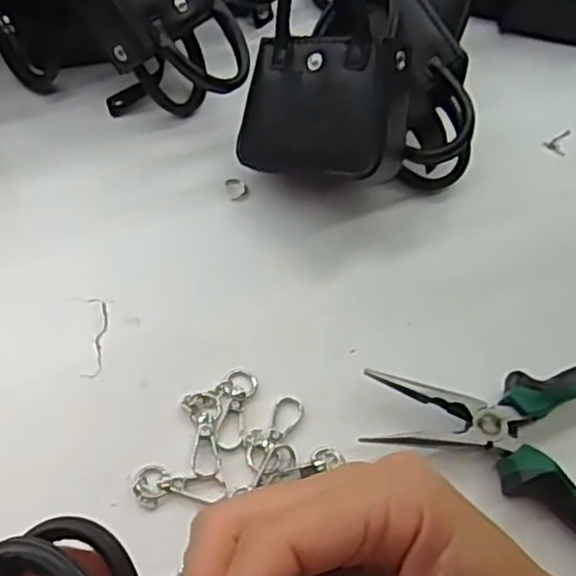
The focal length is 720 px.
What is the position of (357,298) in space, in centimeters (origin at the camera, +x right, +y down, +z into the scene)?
(3.4, 0.6, 38.3)

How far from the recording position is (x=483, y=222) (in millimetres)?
413

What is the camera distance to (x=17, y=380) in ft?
1.06

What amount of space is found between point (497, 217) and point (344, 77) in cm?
12.4

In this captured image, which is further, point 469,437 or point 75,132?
point 75,132

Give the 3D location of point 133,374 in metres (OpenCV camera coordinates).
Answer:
(-0.074, 0.041, 0.334)

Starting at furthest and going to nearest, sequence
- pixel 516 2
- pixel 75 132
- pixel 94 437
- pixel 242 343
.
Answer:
pixel 516 2
pixel 75 132
pixel 242 343
pixel 94 437

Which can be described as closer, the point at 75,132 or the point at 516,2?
the point at 75,132

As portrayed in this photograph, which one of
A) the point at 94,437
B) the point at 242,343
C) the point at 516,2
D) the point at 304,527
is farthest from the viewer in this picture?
the point at 516,2

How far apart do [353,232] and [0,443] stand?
0.694ft

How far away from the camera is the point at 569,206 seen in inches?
16.64

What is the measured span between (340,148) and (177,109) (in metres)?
0.11

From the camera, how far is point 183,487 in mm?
311

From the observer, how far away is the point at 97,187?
376 millimetres

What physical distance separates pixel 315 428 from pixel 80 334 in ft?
0.40

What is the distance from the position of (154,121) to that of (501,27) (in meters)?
0.22

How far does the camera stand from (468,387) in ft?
1.19

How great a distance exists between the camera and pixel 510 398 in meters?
0.34

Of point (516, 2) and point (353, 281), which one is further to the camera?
point (516, 2)

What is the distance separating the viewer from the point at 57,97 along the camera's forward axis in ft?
1.33

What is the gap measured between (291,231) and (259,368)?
0.269ft

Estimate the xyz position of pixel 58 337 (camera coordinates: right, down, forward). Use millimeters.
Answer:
(-111, 24, 338)

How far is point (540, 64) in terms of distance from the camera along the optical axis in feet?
1.52
